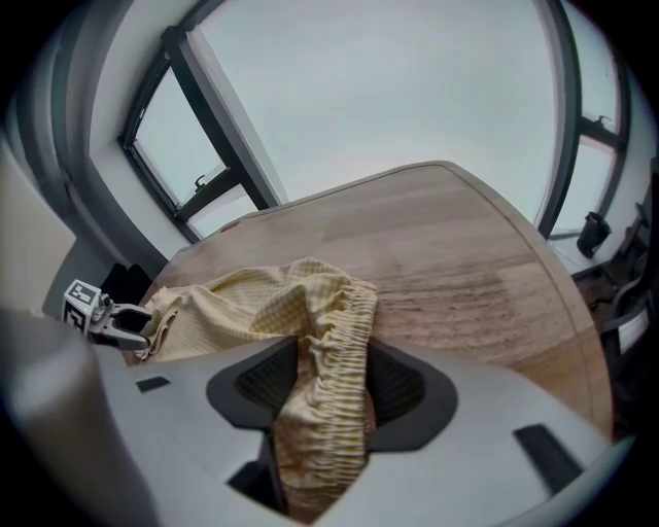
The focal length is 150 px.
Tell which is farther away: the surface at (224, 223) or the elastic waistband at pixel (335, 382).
The surface at (224, 223).
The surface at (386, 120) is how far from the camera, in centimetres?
It's roughly 45.4 centimetres from the lens.
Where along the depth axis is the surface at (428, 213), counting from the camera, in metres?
The surface at (428, 213) sits about 0.176 metres away.
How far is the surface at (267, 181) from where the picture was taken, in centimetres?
Around 72.2 centimetres.
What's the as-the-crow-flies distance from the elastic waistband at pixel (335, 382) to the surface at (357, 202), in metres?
Somewhere around 0.258 metres.
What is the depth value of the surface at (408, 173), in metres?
0.280 metres from the camera.
